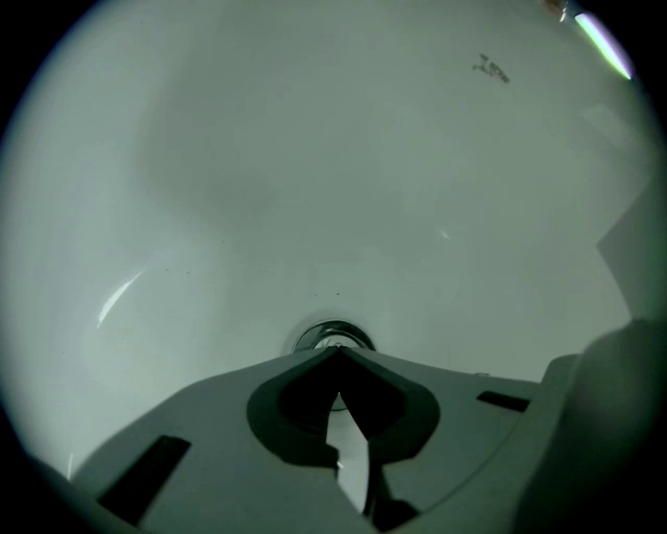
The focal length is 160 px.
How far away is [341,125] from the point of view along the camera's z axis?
205 millimetres

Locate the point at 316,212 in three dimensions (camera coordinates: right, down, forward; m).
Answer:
(-0.024, -0.074, 0.200)

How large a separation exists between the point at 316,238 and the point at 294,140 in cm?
15.9

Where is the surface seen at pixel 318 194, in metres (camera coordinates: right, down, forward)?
(-0.022, -0.100, 0.200)

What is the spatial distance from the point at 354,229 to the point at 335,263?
53 mm

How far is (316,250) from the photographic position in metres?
0.199

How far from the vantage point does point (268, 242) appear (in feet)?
0.612

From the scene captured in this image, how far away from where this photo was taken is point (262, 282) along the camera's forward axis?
0.185m

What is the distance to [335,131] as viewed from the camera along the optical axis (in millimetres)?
204

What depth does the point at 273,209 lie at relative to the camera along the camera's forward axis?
190 mm

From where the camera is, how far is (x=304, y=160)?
198 mm

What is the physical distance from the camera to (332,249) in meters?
0.202
